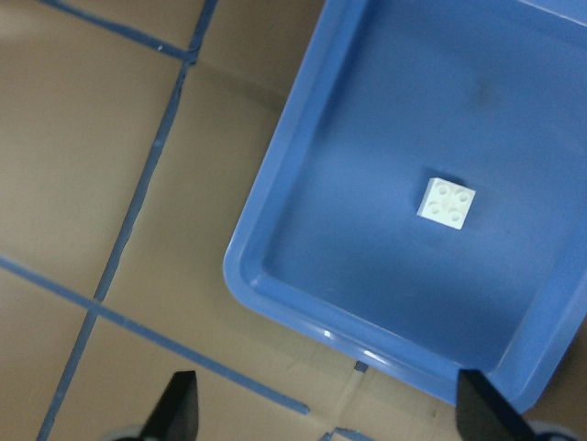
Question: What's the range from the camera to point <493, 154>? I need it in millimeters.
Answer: 347 millimeters.

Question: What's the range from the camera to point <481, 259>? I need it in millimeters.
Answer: 356 millimeters.

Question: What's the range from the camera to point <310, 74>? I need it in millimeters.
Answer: 323 millimeters.

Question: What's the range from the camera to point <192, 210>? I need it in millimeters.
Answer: 391 millimeters.

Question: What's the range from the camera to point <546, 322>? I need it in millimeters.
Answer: 347 millimeters.

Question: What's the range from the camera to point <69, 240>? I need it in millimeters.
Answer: 411 millimeters.

